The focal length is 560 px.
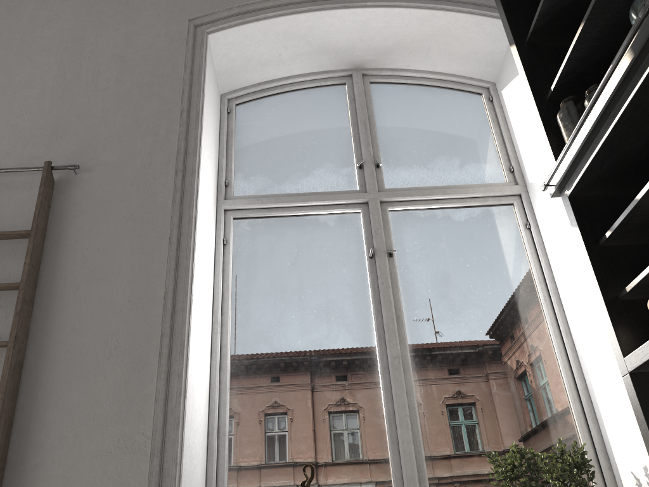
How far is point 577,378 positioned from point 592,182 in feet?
3.48

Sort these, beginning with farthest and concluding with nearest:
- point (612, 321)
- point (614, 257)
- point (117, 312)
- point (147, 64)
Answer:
point (147, 64) → point (117, 312) → point (614, 257) → point (612, 321)

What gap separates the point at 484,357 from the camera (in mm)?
2778

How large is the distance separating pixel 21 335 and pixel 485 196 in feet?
8.02

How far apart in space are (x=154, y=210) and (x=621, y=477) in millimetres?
2365

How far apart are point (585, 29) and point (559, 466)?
175 centimetres

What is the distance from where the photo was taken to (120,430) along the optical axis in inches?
82.6

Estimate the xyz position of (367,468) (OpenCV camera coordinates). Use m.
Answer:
(0.19, 0.98, 2.52)

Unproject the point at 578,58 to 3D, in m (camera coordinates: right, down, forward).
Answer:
(1.01, -0.75, 2.24)

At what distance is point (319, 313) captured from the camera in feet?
9.50

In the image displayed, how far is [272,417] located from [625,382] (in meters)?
1.50

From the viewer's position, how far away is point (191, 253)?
2470 mm

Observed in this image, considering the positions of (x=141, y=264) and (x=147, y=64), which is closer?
(x=141, y=264)

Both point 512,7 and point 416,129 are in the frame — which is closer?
point 512,7

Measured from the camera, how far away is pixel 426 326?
2.86 m

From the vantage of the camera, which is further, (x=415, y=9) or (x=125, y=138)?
(x=415, y=9)

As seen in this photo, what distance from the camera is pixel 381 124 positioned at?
3551 mm

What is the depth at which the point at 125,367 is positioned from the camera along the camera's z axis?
2222mm

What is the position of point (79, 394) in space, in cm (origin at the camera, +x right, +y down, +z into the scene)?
(-94, 56, 217)

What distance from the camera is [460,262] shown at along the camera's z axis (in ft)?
10.0

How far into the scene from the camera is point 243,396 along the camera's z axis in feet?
8.79

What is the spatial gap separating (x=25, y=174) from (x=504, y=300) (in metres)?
2.47

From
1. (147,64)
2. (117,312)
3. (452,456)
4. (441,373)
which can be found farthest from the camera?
(147,64)
